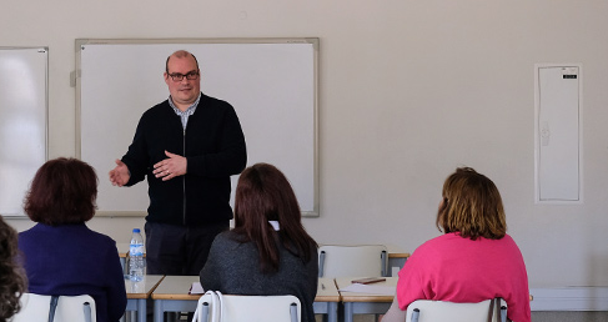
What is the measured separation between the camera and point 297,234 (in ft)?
11.1

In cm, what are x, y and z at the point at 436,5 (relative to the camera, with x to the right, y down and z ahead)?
(95, -113, 663)

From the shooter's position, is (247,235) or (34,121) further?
(34,121)

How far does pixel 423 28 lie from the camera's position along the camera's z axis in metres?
6.64

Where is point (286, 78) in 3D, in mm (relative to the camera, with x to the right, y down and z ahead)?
(-128, -600, 6536)

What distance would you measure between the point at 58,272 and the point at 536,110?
445cm

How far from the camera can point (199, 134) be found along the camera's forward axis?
4448 mm

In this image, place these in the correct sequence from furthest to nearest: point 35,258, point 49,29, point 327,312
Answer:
point 49,29, point 327,312, point 35,258

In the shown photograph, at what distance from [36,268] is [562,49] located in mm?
4693

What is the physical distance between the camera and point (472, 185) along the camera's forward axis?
340 cm

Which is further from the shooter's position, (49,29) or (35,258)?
(49,29)

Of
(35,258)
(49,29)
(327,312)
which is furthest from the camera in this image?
(49,29)

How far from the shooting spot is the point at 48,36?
6.42 meters

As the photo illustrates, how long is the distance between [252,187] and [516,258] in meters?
0.99

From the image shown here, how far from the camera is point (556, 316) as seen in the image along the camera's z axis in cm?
687

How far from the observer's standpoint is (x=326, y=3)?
6571mm

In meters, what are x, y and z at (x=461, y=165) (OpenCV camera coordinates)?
(1.12, 0.02, 6.72)

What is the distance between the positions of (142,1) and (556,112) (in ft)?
10.1

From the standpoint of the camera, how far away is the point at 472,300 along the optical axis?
3358 millimetres

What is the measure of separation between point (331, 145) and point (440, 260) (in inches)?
131

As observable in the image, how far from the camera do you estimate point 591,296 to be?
6.86m

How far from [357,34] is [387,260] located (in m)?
2.23

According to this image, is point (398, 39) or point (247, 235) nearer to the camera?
point (247, 235)
